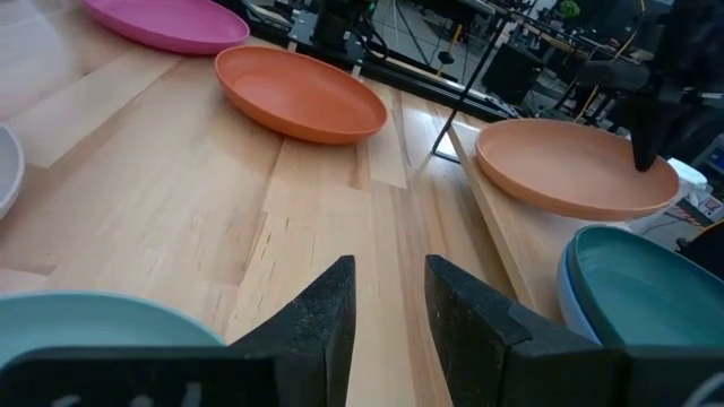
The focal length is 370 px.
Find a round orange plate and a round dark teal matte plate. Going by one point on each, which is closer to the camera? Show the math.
Round orange plate: pixel (292, 92), depth ≈ 43.5 cm
Round dark teal matte plate: pixel (649, 295), depth ≈ 28.5 cm
Depths: 28.5 < 43.5
Answer: round dark teal matte plate
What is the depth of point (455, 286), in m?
0.083
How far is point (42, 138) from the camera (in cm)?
25.2
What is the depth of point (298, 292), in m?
0.232
